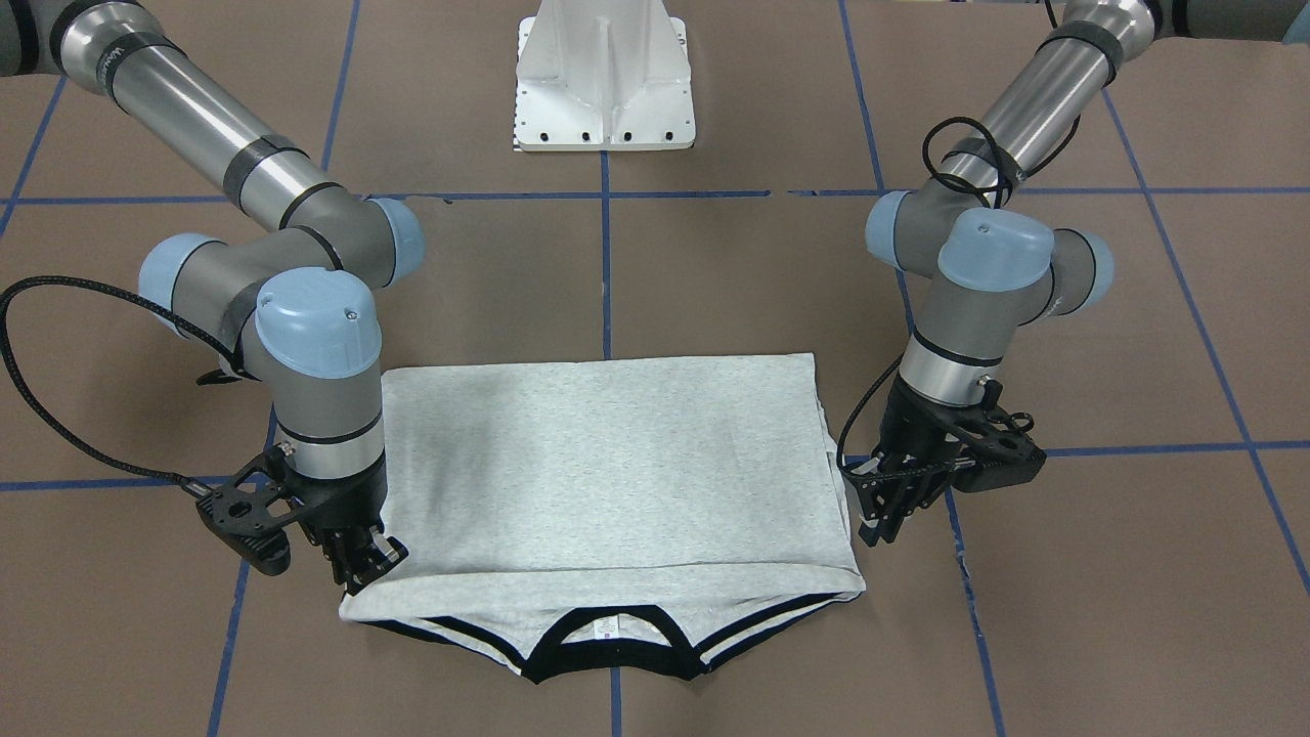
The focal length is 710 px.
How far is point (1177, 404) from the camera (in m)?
0.904
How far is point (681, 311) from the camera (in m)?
0.926
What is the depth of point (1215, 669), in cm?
77.2
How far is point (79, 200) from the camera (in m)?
0.960
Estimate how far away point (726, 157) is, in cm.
103.7
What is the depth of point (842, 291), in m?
0.955
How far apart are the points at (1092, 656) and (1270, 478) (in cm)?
34.7
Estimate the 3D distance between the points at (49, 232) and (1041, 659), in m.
1.319
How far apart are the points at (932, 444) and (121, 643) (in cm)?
83.4
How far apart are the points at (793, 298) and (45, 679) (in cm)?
93.3
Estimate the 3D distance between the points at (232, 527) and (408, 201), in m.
0.587
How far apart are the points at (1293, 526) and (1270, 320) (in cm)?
29.3
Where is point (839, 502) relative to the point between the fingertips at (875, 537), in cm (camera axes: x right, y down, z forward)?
-1.3, -2.0, 9.1
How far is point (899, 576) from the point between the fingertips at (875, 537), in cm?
11.2
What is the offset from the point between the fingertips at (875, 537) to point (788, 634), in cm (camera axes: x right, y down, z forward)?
-8.0, 11.4, 4.6
